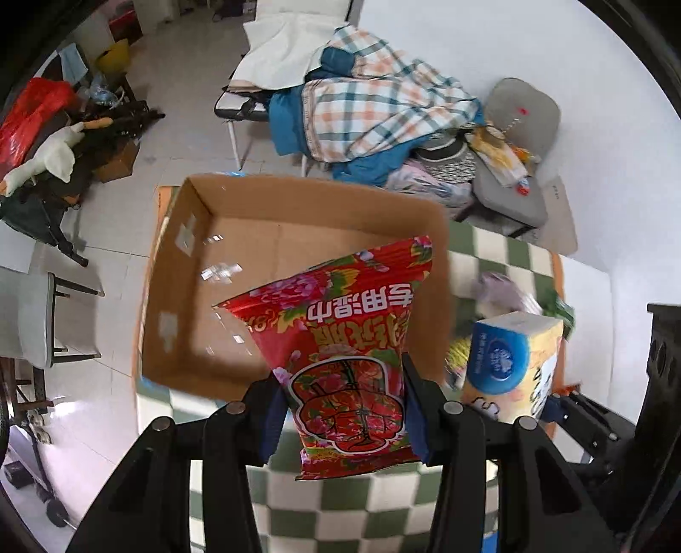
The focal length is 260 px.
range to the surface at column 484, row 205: 83.1 centimetres
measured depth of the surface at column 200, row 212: 31.6 centimetres
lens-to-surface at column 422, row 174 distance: 86.1 centimetres
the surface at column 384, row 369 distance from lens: 8.9 centimetres
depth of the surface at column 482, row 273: 40.8 centimetres
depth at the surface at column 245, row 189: 29.3 centimetres
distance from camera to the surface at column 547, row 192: 83.7 centimetres
